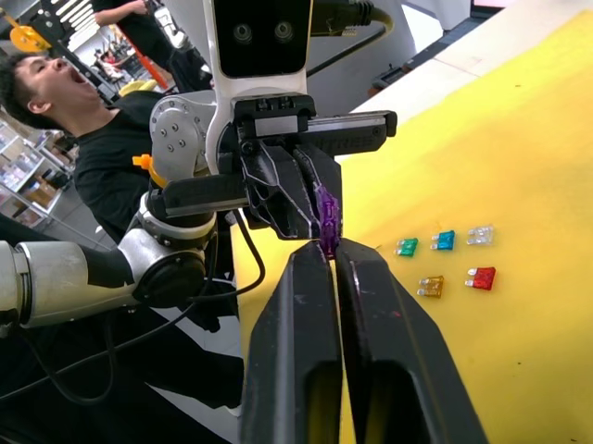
- What distance is there between pixel (105,297) and pixel (53,265)?
A. 0.8 inches
B. 0.4 inches
C. 1.8 inches
- C.
- Pixel (535,228) to pixel (95,277), how far?
A. 4.9 inches
B. 8.1 inches
C. 22.2 inches
D. 13.4 inches
- D.
- Determine whether pixel (235,126) is positioned at a distance of less than 15 inches from the camera.
A. No
B. Yes
- B.
